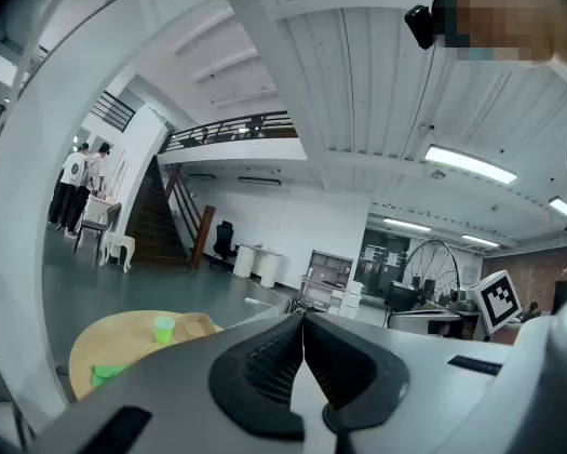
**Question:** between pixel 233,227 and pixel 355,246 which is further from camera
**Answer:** pixel 233,227

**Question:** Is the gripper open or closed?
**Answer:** Closed, or very nearly so.

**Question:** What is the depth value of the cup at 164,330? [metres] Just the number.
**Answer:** 0.46

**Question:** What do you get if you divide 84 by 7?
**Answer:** Dividing 84 by 7 gives 12.

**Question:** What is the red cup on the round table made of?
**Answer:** The cup is green, not red.

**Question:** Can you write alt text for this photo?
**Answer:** A wide-angle view past a black gripper into a large white room with a staircase, desks and people standing at the left.

